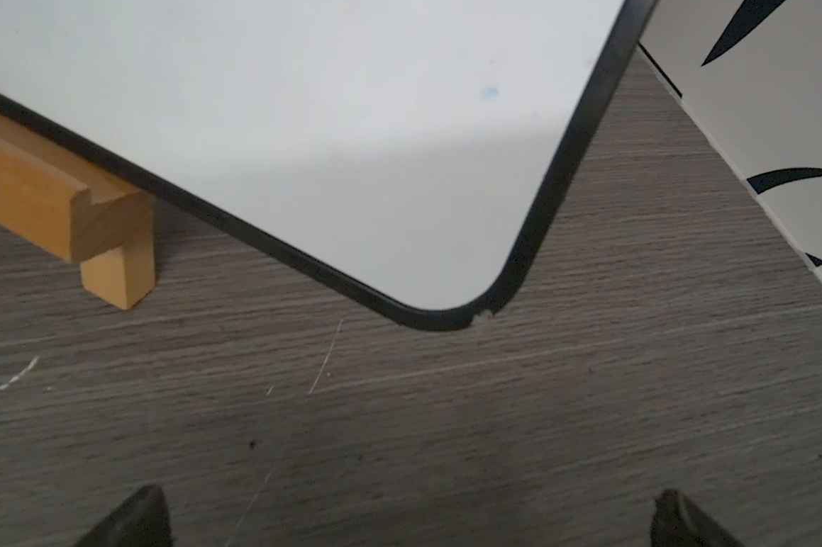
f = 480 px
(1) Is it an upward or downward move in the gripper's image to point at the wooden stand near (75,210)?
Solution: up
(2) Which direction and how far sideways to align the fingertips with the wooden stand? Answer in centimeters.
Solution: left 9.6 cm
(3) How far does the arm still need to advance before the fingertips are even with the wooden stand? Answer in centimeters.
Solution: 5.2 cm
